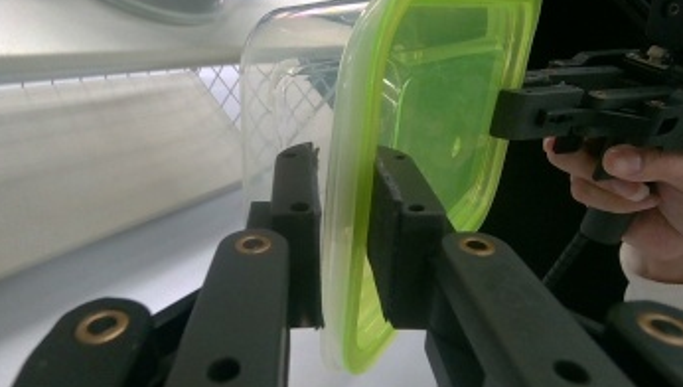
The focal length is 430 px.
> From the camera, how far is the spot at pixel <56, 289>? Round it.
29 centimeters
> Compute the depth of the spot at pixel <662, 186> in camera coordinates. Round it.
25 centimeters
> How far is the spot at pixel <474, 131> from where the picture was taken? Round it.
21 centimeters
> Do you think the spot at pixel <634, 228> or the spot at pixel <74, 109> is closer to the camera?
the spot at pixel <634, 228>
> ok so the spot at pixel <537, 307> and the spot at pixel <68, 232>, which one is further away from the camera in this shot
the spot at pixel <68, 232>
> From the spot at pixel <74, 109>, how far is the spot at pixel <537, 307>? Round it.
41 centimeters
